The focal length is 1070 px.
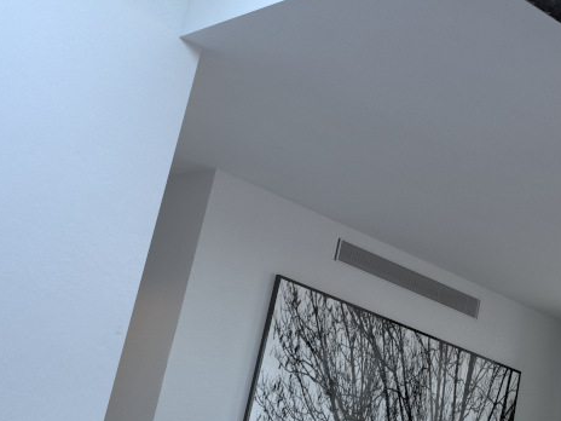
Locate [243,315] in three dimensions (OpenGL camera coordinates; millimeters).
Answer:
(-257, -710, -7387)

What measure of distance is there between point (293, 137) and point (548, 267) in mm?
2507

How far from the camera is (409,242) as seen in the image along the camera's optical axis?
26.5 ft

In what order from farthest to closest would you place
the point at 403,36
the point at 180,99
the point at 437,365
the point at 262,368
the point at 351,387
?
the point at 437,365
the point at 351,387
the point at 262,368
the point at 180,99
the point at 403,36

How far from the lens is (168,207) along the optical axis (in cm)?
763

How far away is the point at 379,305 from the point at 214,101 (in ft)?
9.04

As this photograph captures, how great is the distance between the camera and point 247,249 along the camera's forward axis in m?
7.44

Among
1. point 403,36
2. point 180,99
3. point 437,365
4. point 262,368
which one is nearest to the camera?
point 403,36

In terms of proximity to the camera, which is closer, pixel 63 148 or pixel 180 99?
pixel 63 148

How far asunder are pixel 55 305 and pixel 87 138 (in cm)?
78

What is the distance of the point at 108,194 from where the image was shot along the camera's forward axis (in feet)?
16.2

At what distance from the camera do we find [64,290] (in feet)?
15.6

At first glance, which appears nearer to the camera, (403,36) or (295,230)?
(403,36)

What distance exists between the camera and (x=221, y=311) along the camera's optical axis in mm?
7274

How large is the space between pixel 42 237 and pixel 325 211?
335cm

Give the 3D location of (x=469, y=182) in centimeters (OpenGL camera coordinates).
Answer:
(109, 17, -643)

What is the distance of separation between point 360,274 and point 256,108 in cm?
244

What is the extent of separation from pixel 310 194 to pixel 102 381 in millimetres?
2897

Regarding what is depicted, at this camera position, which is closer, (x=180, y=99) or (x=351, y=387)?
(x=180, y=99)

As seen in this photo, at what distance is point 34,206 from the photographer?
469cm

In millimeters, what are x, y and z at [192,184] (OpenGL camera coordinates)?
(-613, 181, -7485)

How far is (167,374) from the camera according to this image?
698 cm

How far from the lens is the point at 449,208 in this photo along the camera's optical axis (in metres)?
7.03
